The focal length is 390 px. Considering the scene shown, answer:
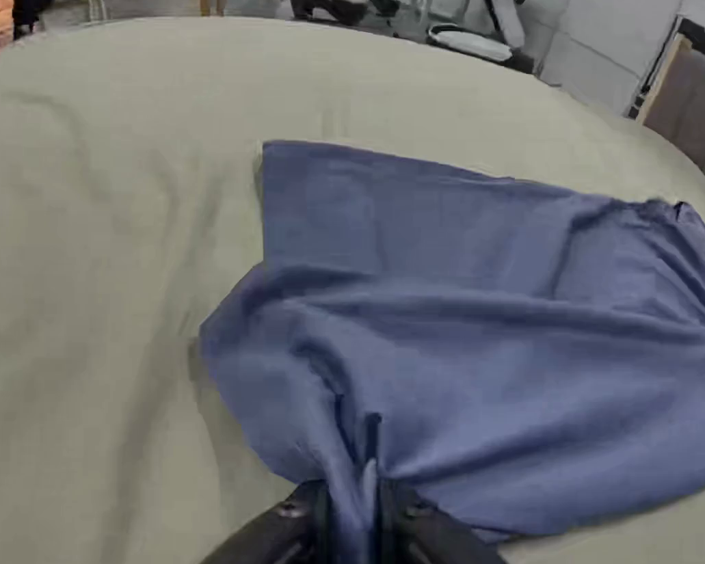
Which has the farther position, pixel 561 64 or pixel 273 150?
pixel 561 64

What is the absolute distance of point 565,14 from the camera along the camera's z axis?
2420 mm

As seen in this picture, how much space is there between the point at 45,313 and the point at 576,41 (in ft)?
11.670

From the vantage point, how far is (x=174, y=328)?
0.184 metres

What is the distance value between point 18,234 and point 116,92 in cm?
27.2

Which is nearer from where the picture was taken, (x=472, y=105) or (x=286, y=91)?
(x=286, y=91)

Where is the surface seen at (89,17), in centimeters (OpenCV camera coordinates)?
(-176.7, -185.4, 185.6)

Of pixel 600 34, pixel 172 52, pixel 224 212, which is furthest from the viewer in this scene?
pixel 600 34

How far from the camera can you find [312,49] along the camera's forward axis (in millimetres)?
615

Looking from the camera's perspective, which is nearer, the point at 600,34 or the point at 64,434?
the point at 64,434

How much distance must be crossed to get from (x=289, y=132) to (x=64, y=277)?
235 millimetres

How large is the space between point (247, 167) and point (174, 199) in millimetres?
68

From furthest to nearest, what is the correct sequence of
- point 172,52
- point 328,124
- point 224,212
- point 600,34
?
point 600,34 → point 172,52 → point 328,124 → point 224,212

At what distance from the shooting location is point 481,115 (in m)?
0.510

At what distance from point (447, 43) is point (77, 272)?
256.5cm

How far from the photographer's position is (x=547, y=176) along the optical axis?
408 mm

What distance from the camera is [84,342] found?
6.45 inches

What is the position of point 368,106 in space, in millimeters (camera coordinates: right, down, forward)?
(19, -210, 434)

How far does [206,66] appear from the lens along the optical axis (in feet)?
1.554

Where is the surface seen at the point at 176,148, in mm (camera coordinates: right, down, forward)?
(-148, -115, 298)

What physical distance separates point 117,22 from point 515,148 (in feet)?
3.248

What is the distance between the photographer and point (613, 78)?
2191 mm

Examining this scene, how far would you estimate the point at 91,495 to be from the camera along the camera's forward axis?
0.396ft
